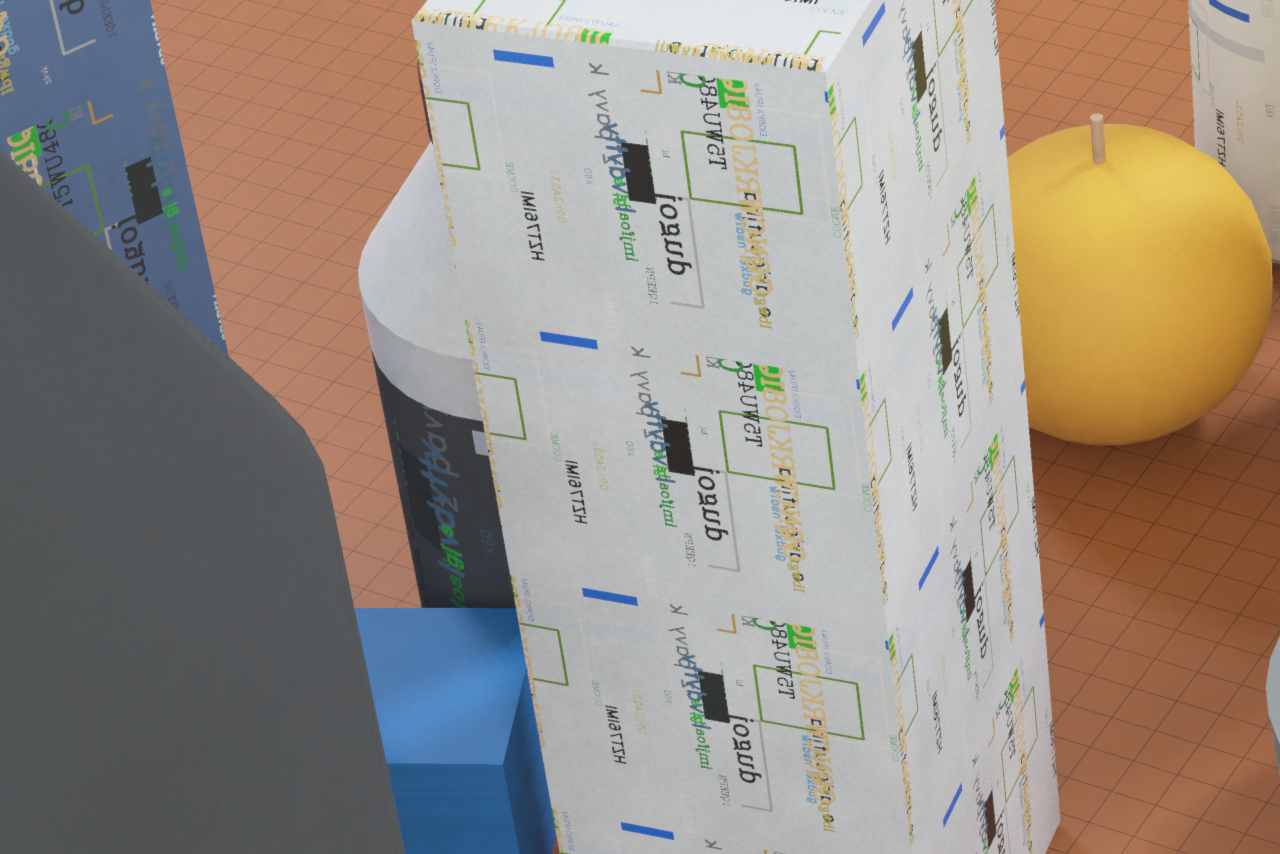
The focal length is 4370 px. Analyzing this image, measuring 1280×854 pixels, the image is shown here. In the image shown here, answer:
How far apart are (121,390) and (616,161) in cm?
17.1

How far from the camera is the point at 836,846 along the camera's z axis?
70.6 cm

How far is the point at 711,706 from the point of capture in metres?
0.697

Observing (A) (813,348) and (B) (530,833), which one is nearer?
(A) (813,348)

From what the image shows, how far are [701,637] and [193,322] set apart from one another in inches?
4.73

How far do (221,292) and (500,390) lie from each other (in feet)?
0.918

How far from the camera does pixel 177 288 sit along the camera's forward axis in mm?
748

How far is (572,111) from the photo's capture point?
24.83 inches

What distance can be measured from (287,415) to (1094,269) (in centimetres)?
34.0

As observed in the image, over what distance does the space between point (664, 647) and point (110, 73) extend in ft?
0.436

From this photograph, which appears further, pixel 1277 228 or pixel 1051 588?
pixel 1277 228

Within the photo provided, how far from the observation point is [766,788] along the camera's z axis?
704 mm

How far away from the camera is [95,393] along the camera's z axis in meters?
0.472

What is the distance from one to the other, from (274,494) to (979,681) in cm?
25.3

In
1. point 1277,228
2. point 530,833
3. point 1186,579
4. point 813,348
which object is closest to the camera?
point 813,348

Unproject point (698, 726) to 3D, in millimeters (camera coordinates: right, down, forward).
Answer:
(9, 48, 701)

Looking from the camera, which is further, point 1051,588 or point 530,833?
point 1051,588

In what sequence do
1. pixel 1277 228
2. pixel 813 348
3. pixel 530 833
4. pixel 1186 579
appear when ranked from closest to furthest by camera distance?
pixel 813 348, pixel 530 833, pixel 1186 579, pixel 1277 228

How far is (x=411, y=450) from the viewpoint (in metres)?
0.779

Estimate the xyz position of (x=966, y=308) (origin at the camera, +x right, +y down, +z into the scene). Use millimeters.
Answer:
(51, -19, 685)

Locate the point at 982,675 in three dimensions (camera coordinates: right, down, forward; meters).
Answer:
(0.057, 0.041, 0.723)

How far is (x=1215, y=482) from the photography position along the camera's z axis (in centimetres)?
85.2

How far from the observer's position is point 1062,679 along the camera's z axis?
812mm
